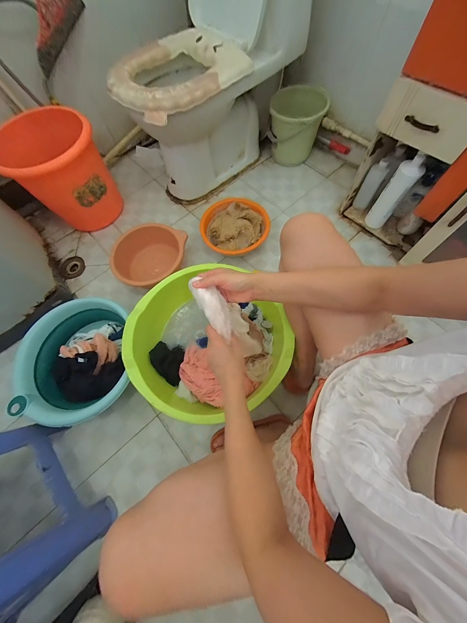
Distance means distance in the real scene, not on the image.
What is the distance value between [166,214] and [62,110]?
17.33 inches

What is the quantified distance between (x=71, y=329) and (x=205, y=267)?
1.659 ft

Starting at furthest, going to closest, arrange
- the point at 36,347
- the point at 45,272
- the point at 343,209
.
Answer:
the point at 343,209, the point at 45,272, the point at 36,347

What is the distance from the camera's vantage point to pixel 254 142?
3.327ft

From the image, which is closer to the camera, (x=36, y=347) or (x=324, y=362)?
(x=324, y=362)

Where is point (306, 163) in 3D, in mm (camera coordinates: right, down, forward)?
(355, -715, 1046)

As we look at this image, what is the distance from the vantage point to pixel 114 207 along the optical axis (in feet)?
3.18

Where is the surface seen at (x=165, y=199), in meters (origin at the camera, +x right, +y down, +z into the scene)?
(-0.321, -0.530, 1.026)

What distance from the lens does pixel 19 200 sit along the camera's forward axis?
2.914ft

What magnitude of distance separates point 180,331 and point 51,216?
842 millimetres

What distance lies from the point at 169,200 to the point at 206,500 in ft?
3.59

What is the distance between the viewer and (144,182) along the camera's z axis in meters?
1.12

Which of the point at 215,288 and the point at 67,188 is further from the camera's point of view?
the point at 67,188

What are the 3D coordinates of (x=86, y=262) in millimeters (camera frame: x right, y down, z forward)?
(-639, -212, 941)

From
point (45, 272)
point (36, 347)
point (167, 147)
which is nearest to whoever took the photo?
point (36, 347)

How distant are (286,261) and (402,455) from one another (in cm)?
37.0

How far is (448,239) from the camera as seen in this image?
660 millimetres

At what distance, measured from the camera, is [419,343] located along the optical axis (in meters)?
0.28

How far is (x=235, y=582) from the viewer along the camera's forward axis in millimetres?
276

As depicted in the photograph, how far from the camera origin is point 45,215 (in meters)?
0.96

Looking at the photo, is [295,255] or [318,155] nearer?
[295,255]

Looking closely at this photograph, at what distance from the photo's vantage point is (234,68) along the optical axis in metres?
0.70

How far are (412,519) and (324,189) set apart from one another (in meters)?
1.17
